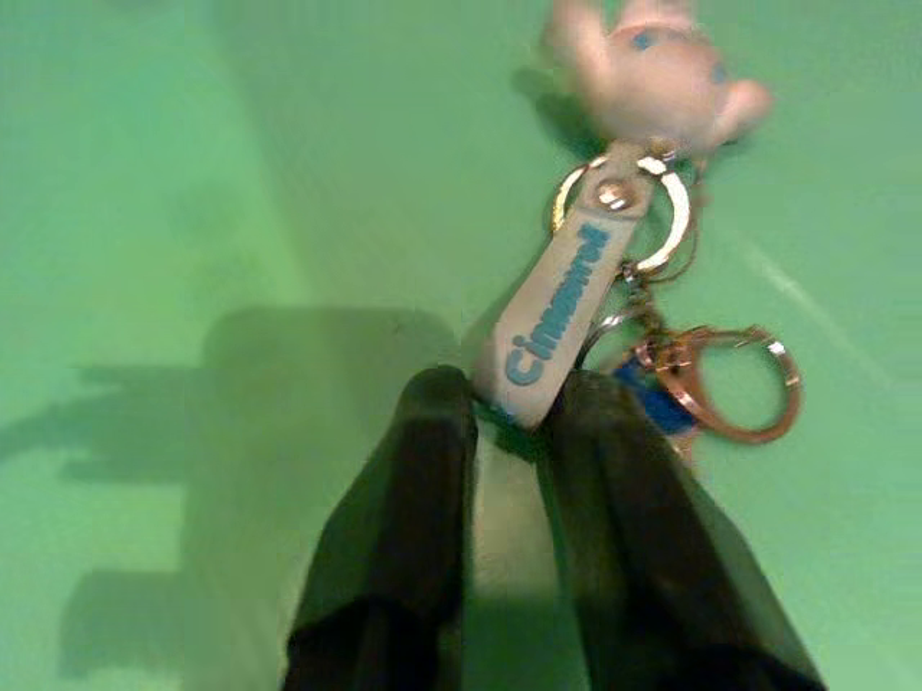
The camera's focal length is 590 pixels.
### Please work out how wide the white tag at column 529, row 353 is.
~1.3 centimeters

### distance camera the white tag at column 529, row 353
~10.0 centimeters

